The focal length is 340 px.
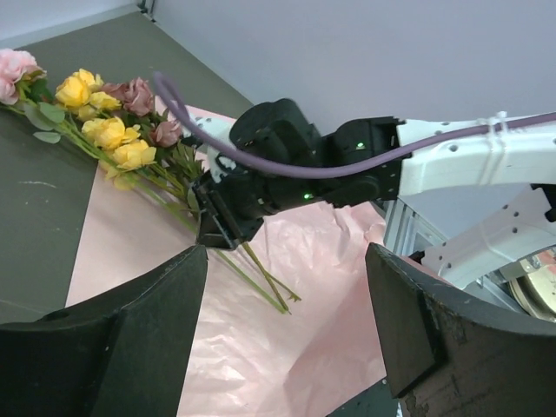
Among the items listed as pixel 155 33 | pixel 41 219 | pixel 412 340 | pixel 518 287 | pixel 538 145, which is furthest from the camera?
pixel 518 287

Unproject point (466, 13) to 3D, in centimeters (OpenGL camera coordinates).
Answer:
(30.9, 32.7, -56.1)

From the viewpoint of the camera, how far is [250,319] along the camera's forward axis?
0.493 m

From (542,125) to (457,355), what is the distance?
326mm

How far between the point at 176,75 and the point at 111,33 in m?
0.140

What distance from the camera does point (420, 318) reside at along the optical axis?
0.290ft

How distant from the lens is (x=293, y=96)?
779mm

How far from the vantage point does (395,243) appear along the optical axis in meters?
0.753

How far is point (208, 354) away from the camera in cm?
43.5

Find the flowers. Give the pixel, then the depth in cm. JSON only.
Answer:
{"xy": [109, 130], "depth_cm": 44.3}

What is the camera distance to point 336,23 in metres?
0.649

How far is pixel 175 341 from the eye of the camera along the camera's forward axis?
10.9 cm

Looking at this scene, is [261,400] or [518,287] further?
[518,287]

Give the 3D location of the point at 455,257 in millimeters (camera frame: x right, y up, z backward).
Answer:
(244, -68, -475)

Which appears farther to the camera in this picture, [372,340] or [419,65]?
[419,65]

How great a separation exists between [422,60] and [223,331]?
0.588m

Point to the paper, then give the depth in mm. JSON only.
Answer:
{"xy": [261, 347], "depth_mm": 477}

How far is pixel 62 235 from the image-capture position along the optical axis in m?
0.424

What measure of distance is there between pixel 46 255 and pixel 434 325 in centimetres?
45.6
